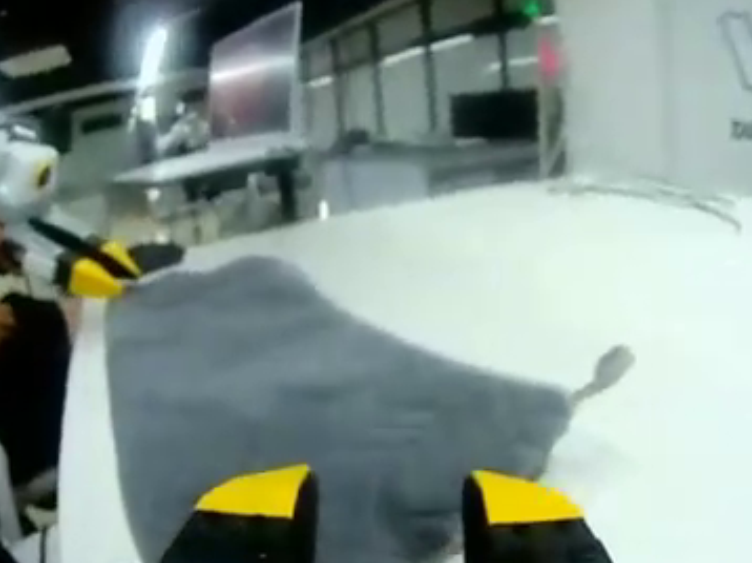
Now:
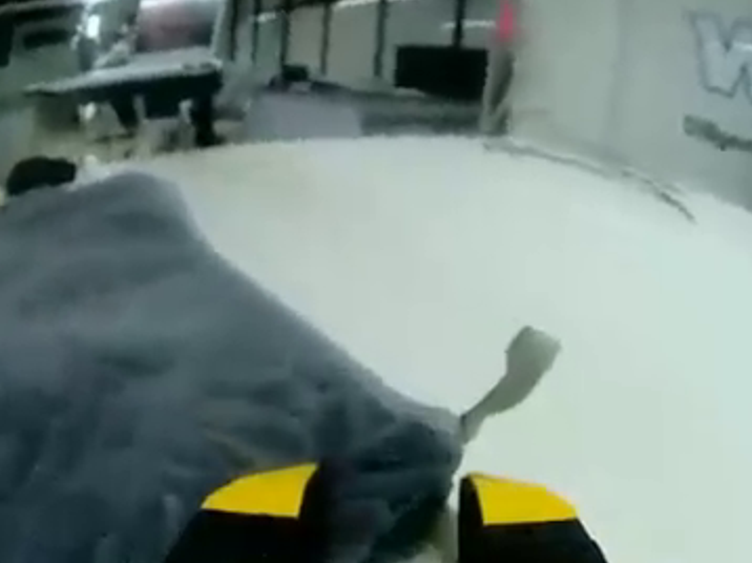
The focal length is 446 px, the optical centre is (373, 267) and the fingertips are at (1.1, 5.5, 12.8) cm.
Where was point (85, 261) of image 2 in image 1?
[239, 328]
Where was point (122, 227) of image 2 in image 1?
[266, 300]
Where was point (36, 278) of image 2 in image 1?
[198, 344]
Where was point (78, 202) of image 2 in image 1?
[215, 282]
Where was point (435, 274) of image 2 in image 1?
[524, 310]
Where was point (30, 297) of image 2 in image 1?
[196, 361]
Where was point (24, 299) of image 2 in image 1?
[190, 363]
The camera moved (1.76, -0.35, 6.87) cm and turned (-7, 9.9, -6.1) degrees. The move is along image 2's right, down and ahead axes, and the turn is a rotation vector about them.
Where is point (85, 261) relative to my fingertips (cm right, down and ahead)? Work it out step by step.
In image 1: (239, 328)
Lens distortion: too large to triangulate
Estimated depth ≈ 19.6 cm
Right of the camera ≈ -14.9 cm
Down from the camera ≈ -0.3 cm
From the fingertips = (right, down, depth) - fingertips = (-14.9, -0.3, 19.6) - (1.1, 5.5, 12.8) = (-16.0, -5.8, 6.8) cm
If I closed now, would that point be between the fingertips? no
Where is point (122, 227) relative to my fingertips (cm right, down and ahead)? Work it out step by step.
In image 1: (266, 300)
Lens distortion: too large to triangulate
Estimated depth ≈ 23.3 cm
Right of the camera ≈ -14.8 cm
Down from the camera ≈ -2.4 cm
From the fingertips = (right, down, depth) - fingertips = (-14.8, -2.4, 23.3) - (1.1, 5.5, 12.8) = (-15.9, -7.9, 10.5) cm
If I closed now, would that point be between the fingertips? no
